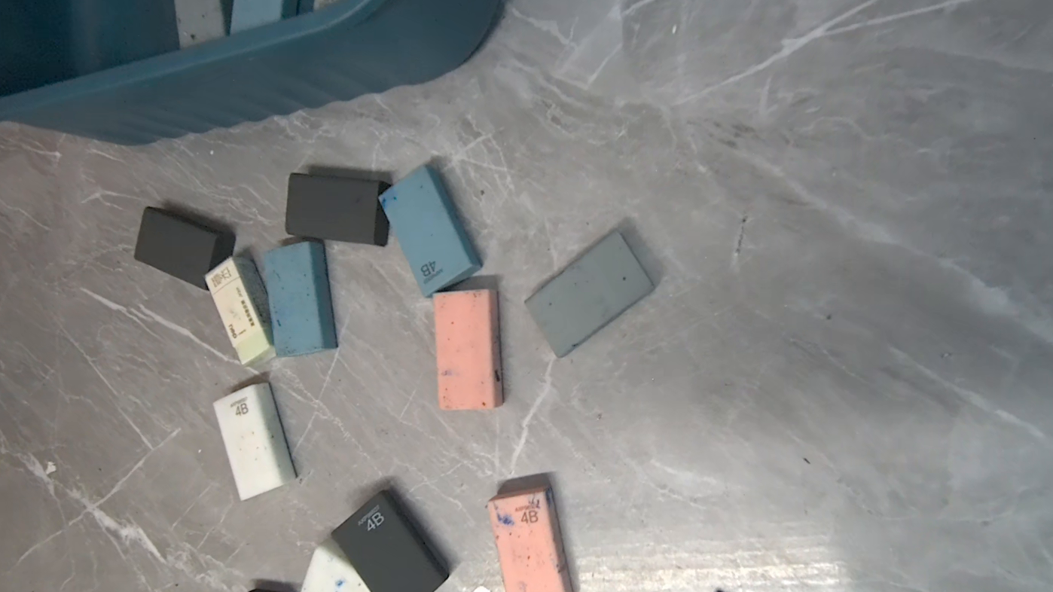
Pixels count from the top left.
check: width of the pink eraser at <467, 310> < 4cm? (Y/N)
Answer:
Y
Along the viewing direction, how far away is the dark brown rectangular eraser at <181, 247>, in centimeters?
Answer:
23.2
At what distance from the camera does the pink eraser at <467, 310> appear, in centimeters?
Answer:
20.1
